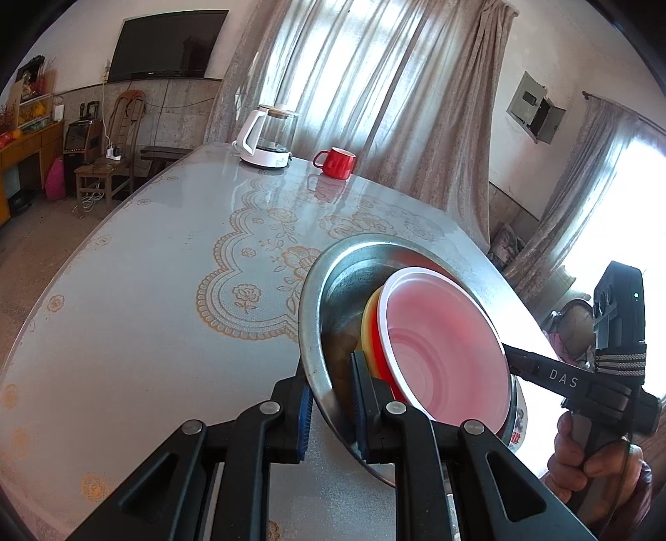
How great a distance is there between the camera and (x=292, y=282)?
1.037 feet

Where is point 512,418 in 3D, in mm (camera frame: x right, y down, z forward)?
(118, 83, 119)

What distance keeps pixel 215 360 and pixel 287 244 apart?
21.7 centimetres

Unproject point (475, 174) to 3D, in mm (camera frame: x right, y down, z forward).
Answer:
(1181, -946, 1697)

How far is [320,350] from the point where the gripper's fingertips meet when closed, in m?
0.03

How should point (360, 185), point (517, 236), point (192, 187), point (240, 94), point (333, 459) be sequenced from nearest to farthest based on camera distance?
point (333, 459)
point (192, 187)
point (360, 185)
point (240, 94)
point (517, 236)

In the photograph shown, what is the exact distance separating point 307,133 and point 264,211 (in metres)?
1.53

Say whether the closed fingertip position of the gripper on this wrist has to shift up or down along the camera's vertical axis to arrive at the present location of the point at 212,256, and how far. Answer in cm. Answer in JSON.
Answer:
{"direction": "up", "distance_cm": 7.8}

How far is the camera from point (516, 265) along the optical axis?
204.0 centimetres

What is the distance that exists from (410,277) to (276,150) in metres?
0.58

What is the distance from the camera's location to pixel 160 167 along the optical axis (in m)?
1.42

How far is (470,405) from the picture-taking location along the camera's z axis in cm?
14.4

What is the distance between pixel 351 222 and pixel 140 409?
19.12 inches

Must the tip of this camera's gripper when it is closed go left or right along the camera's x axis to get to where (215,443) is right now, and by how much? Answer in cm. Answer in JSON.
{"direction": "left", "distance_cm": 3.6}

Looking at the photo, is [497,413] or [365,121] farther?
[365,121]

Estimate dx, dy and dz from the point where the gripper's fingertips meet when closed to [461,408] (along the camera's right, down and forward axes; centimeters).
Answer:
(9.1, 4.7, 1.7)

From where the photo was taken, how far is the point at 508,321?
18.48 inches

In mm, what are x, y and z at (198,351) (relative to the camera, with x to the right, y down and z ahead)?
(-118, 55, 202)

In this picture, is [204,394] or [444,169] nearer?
[204,394]

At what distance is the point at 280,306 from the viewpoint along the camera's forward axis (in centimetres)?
28.0

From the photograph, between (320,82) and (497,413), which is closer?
(497,413)

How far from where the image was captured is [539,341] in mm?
470

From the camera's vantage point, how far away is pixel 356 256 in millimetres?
161

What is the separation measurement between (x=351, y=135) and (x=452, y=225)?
1.23m

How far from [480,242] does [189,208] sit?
2.25 metres

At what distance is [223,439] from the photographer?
0.07 metres

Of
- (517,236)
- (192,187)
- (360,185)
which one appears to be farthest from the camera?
(517,236)
